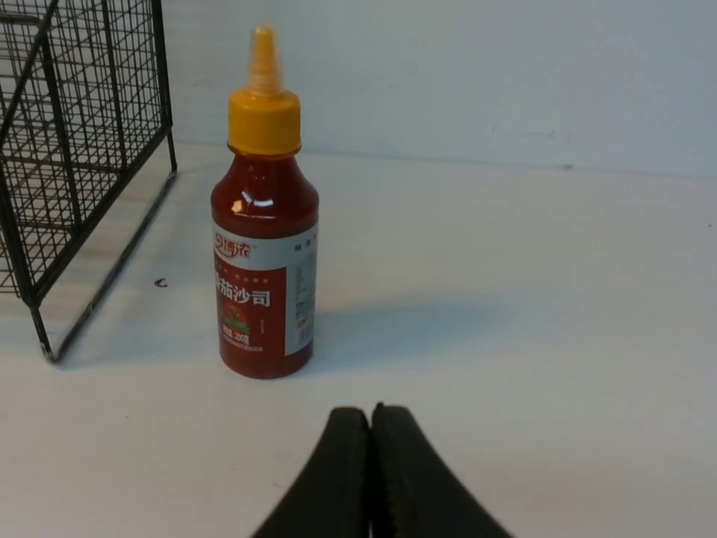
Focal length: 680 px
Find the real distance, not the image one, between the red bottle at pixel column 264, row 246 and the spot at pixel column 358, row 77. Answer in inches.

11.4 in

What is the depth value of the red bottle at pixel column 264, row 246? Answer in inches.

11.9 in

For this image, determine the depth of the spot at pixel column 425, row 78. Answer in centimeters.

54.5 cm

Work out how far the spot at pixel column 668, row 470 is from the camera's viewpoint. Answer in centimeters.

31.7 cm

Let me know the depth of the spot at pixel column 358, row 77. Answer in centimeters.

54.9 cm

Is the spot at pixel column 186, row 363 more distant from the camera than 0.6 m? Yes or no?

no

